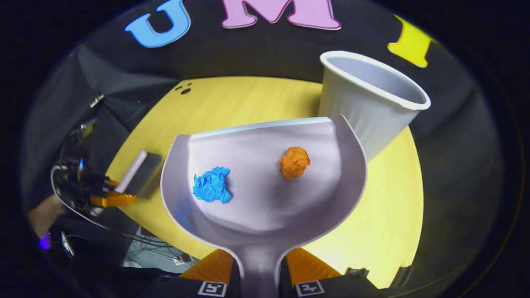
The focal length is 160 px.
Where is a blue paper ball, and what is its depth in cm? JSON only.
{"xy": [212, 185], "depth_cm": 16.8}
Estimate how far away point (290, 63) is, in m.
0.427
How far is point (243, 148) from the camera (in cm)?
17.8
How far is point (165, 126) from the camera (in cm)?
45.7
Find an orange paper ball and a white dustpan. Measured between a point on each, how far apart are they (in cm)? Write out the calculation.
Orange paper ball: at (294, 162), depth ≈ 15.7 cm
White dustpan: at (263, 208), depth ≈ 15.3 cm
Offset in the image plane ≈ 6.0 cm
Depth offset = 15.7 - 15.3 = 0.4 cm
Distance = √(offset in the image plane² + depth offset²) = √(6.0² + 0.4²) = 6.0 cm
